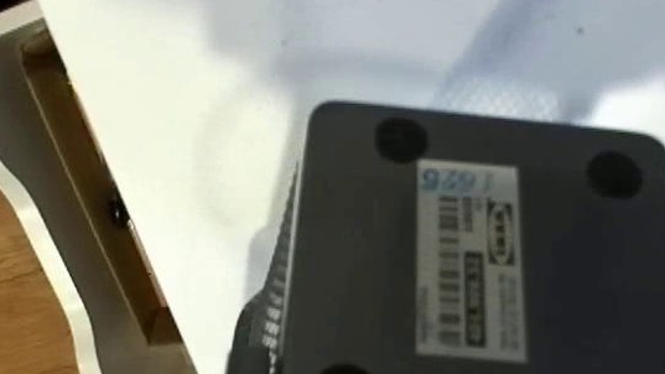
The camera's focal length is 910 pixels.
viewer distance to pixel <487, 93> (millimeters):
280
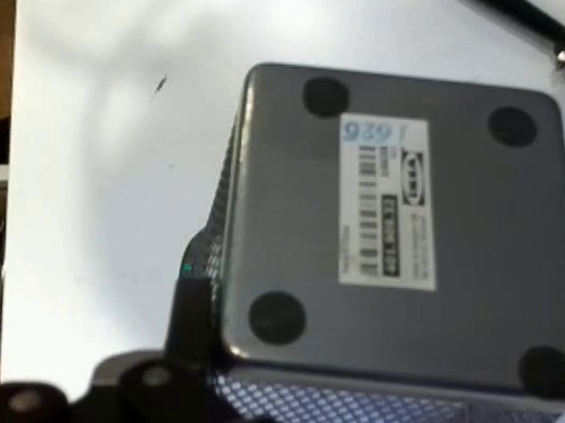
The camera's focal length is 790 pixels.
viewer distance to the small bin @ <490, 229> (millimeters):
158
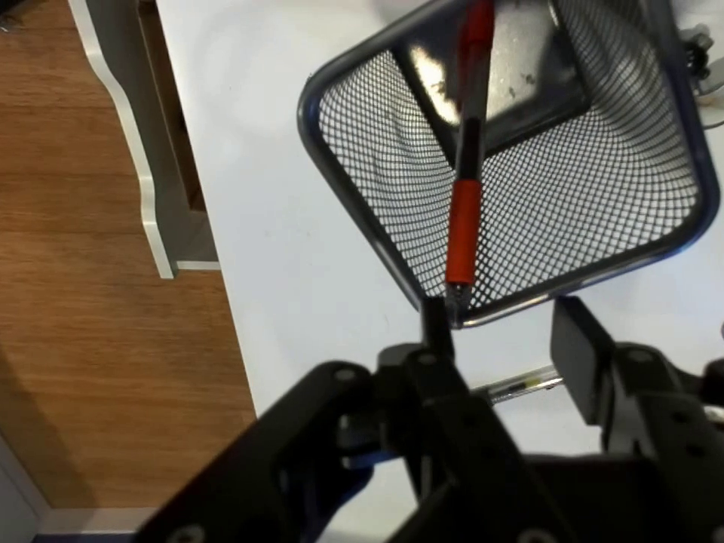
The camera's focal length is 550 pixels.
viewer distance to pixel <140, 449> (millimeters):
1746
